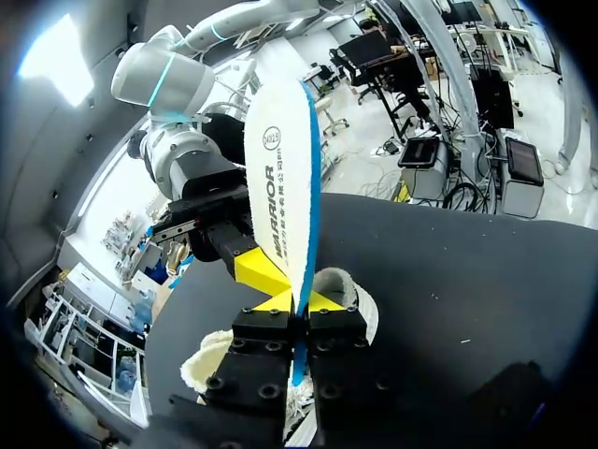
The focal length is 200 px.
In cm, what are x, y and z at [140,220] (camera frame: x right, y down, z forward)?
(-357.3, 0.0, 333.8)

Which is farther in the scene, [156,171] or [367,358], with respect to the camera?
[156,171]

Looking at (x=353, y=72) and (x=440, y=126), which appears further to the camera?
(x=353, y=72)

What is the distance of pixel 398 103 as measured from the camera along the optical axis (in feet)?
6.088

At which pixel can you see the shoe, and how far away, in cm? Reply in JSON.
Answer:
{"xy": [351, 290], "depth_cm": 13.9}

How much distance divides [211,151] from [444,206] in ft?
3.349

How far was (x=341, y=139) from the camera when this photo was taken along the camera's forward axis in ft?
7.691

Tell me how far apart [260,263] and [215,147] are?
0.181 meters

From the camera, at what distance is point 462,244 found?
0.466 ft

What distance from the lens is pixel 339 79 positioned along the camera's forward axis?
4.418m

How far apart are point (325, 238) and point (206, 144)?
19.9cm

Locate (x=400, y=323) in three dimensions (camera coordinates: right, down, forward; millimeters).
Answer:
(87, 90, 140)

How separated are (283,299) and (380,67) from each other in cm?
171.2

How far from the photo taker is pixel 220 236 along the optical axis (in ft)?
0.447

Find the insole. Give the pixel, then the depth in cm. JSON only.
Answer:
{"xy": [277, 168], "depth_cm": 9.2}

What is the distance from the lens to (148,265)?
3241mm

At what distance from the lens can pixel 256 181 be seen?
108 millimetres

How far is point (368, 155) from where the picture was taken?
69.91 inches

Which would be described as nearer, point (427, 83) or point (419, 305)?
point (419, 305)
